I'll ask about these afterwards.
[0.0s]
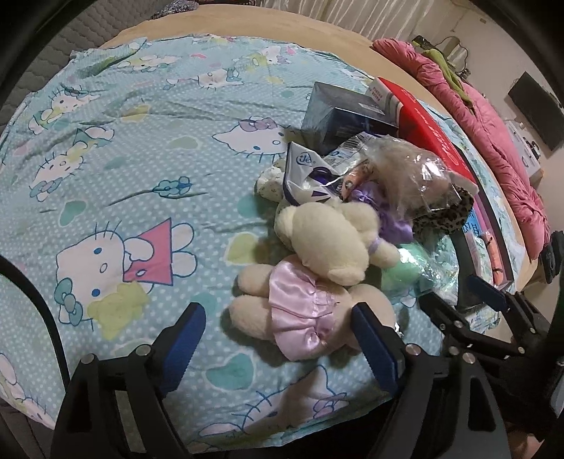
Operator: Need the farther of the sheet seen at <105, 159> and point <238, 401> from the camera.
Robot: The sheet seen at <105, 159>.
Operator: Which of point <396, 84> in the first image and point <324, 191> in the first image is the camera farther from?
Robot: Point <396, 84> in the first image.
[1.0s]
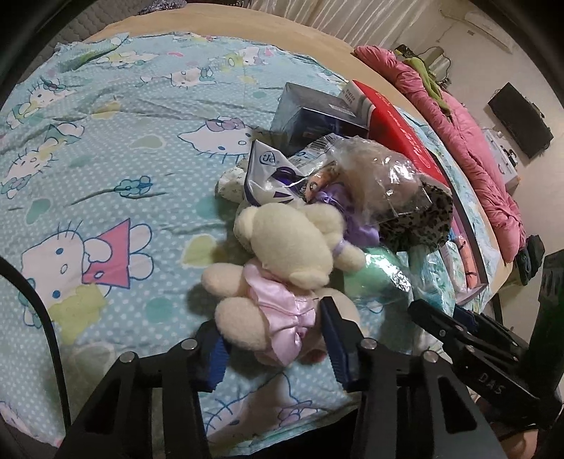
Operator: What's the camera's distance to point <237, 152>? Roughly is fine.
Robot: Roughly 19 centimetres.
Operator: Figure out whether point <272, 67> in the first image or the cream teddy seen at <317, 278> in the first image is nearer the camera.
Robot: The cream teddy seen at <317, 278> in the first image.
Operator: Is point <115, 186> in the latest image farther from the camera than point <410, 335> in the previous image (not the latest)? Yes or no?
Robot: No.
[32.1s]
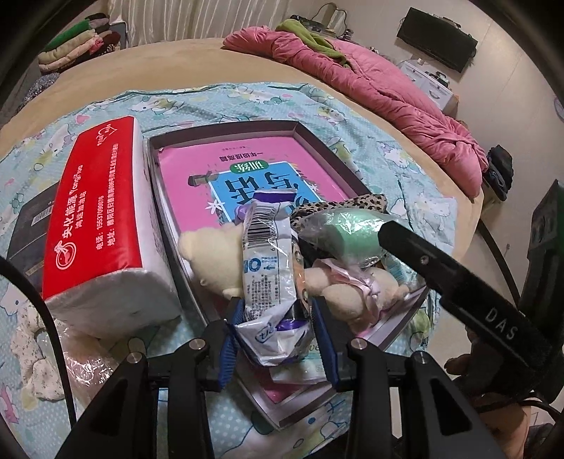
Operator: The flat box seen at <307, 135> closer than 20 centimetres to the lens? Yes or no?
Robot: No.
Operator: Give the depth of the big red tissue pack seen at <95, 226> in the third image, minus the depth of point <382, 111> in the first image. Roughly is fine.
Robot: -10 centimetres.
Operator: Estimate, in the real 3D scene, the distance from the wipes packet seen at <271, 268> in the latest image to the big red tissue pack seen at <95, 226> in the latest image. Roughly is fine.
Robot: Roughly 10 centimetres.
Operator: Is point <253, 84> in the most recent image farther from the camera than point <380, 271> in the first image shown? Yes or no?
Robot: Yes.
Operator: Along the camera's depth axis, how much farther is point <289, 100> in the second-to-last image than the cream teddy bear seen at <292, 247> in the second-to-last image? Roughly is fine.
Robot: Roughly 6 centimetres.
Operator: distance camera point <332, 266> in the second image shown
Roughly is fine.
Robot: Roughly 12 centimetres.
